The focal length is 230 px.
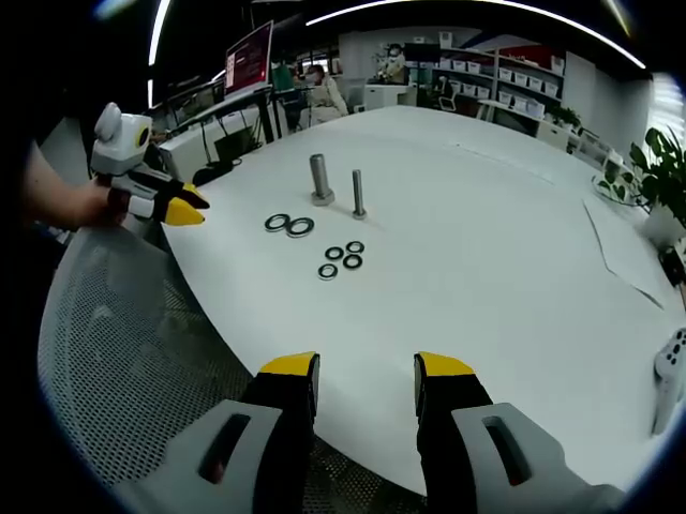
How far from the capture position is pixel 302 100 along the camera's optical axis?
189.8cm

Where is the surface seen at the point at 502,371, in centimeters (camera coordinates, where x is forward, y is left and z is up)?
(13.2, -11.2, -8.8)

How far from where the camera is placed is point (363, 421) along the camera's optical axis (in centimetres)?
12.1

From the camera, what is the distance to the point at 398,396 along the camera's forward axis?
132 millimetres

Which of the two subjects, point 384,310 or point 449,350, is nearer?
point 449,350

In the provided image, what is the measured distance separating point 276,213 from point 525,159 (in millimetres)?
624

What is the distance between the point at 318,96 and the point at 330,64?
287.6 cm

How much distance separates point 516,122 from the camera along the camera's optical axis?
9.620 feet

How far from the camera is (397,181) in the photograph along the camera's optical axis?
1.107ft

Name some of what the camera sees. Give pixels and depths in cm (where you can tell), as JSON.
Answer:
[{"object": "thin stud", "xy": [358, 195], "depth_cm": 25.5}, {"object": "thick stud", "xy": [321, 180], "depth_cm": 28.3}, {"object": "white desk", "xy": [504, 269], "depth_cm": 20.1}, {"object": "mesh chair", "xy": [129, 353]}]

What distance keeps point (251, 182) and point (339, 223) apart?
0.24 m

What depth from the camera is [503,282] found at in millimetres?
190

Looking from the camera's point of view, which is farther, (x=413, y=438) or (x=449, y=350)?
(x=449, y=350)

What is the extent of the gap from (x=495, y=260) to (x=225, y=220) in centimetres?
36.7

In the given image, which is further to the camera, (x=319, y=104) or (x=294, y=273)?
(x=319, y=104)

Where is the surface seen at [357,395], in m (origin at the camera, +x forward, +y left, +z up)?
(0.134, 0.000, -0.096)

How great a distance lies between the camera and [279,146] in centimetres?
55.2

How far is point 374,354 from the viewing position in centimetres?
15.6
